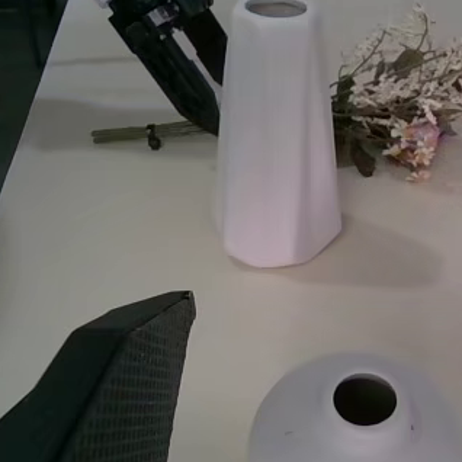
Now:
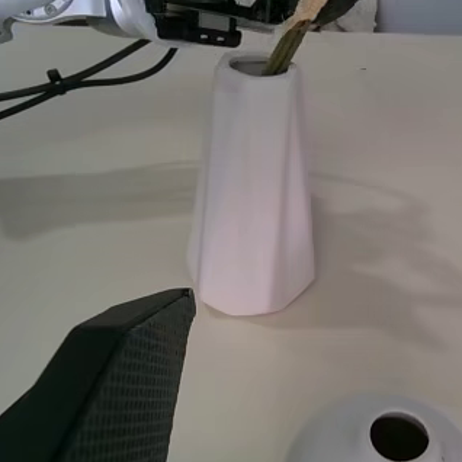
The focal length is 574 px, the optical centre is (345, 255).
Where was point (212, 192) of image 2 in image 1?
[234, 140]
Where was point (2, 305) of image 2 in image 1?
[41, 244]
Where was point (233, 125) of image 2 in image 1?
[251, 70]
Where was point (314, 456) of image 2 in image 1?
[276, 411]
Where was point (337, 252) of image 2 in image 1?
[374, 209]
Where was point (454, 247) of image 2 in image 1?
out of view
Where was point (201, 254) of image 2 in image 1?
[225, 204]
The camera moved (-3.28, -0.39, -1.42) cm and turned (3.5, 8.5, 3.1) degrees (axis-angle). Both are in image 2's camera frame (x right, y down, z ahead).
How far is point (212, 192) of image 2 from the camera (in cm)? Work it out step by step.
Match in image 1: (234, 140)
Lens distortion: small
Without the rotation = (234, 140) rotated by (-3.5, -8.5, -3.1) degrees = (139, 181)
Disparity in x = 139 - 212 = -73 px
Pixels from centre = 139 - 345 = -206 px
Depth = (focal length × move right - pixels from centre × move ahead) / disparity = (574 × (-3.28) - (-206) × (-1.42)) / (-73) = (-1882.72 - 292.52) / (-73) = -2175.24 / (-73) = 29.8 cm
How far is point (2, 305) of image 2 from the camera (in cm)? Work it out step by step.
Match in image 1: (41, 244)
Lens distortion: too large to triangulate
Depth by eye ≈ 31.6 cm
